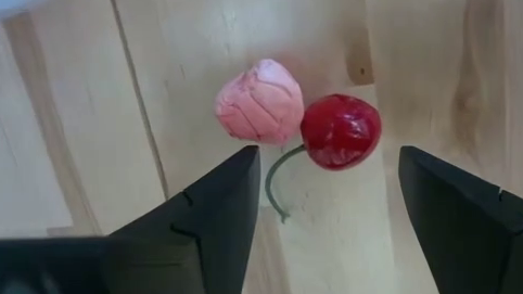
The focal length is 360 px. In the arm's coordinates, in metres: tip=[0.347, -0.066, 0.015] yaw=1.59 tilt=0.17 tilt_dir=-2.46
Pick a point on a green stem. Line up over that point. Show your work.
Green stem: at (275, 167)
Going straight down, the gripper lands at: (340, 157)
Error right in the image ≈ -0.024 m
Error up in the image ≈ -0.013 m
Image right, in the arm's axes = (cos(yaw), sin(yaw)) = (cos(1.59), sin(1.59)) = (-0.019, 1.000)
Image up, in the arm's axes = (-sin(yaw), cos(yaw)) = (-1.000, -0.019)
Move = error right · image right + error up · image up = -0.024 · (-0.019, 1.000) + (-0.013) · (-1.000, -0.019) = (0.013, -0.024) m
Goal = tip + move = (0.347, -0.066) + (0.013, -0.024) = (0.360, -0.090) m
Length of the move = √(0.013² + (-0.024)²) = 0.027 m
Lined up to begin with (within 0.02 m)? 0.027 ≥ 0.02, so no
